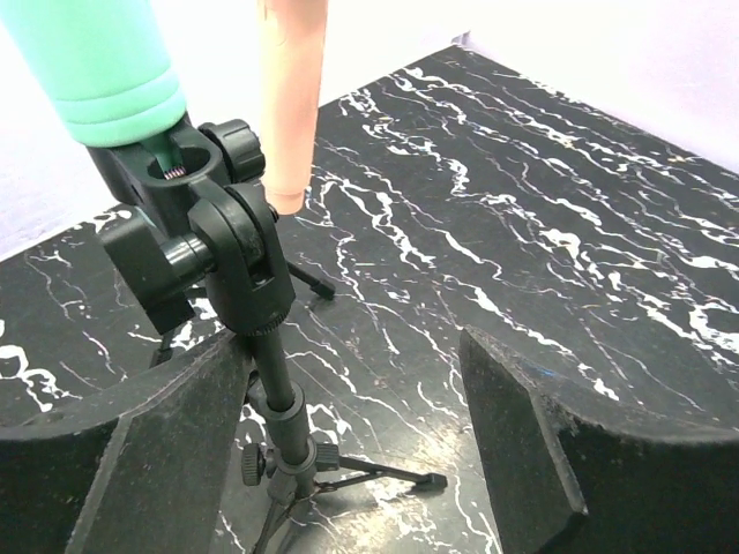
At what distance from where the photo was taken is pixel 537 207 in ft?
1.636

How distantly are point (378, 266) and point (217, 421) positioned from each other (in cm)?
33.5

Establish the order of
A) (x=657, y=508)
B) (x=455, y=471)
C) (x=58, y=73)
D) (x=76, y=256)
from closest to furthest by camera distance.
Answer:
(x=657, y=508)
(x=58, y=73)
(x=455, y=471)
(x=76, y=256)

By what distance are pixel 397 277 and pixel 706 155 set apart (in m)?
0.451

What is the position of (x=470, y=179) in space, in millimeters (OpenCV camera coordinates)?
(127, -117, 524)

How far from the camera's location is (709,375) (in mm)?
377

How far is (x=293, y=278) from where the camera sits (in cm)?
42.8

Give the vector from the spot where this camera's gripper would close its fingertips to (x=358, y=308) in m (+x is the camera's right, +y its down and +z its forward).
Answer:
(0.000, 0.007, 0.260)

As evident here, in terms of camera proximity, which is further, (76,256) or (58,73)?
(76,256)

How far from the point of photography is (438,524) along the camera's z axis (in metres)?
0.304

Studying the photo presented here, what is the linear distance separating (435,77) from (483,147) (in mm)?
172

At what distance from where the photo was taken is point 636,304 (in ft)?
1.379

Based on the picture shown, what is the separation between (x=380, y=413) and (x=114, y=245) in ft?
0.945

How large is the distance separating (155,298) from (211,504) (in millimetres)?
53

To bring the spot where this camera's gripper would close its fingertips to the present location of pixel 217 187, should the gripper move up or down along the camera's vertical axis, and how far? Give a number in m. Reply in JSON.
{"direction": "up", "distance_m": 0.041}

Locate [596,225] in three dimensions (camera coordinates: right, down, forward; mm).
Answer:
(253, -59, 483)

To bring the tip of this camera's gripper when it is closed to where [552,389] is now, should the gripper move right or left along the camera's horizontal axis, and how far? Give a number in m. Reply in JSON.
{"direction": "right", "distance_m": 0.040}

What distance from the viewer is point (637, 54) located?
1.897 feet

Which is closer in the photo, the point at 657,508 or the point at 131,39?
the point at 657,508

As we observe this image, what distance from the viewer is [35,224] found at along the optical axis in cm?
43.8

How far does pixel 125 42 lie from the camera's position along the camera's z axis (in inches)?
3.98

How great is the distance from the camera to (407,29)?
2.130 ft

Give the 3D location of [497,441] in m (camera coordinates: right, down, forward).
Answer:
(0.033, 0.039, 0.109)

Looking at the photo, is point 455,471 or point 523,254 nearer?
point 455,471

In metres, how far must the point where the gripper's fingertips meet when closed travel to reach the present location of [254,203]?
0.058

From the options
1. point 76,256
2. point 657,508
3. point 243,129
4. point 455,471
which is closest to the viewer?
point 657,508

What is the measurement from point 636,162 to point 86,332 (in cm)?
63.1
